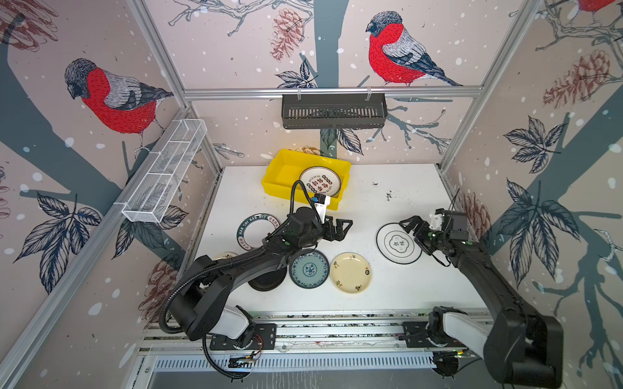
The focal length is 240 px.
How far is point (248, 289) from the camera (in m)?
0.84
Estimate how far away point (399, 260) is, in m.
0.89
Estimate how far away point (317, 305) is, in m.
0.81
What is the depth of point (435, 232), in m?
0.74
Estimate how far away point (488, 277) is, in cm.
51.0
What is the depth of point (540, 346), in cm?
42.3
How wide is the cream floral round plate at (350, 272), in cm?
15.8
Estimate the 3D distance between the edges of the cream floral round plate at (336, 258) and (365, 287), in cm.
14.3
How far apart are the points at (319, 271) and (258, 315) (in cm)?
25.6
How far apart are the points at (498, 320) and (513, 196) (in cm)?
56.3
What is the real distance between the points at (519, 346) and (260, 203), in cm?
95.7
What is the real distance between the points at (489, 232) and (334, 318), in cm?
69.9
